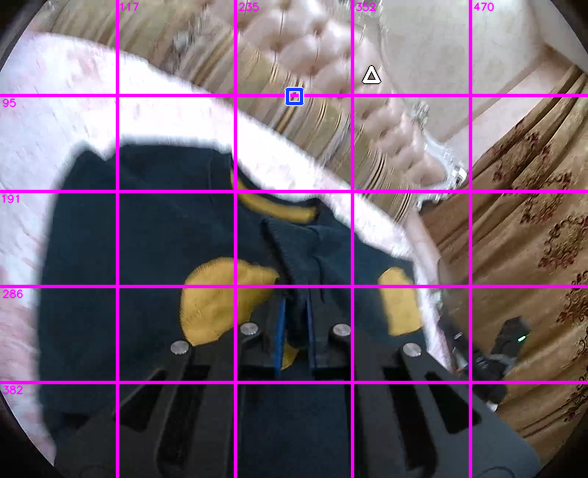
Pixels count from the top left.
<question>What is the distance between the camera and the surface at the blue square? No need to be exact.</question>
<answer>529 mm</answer>
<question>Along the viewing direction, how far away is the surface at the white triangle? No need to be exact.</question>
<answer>672 mm</answer>
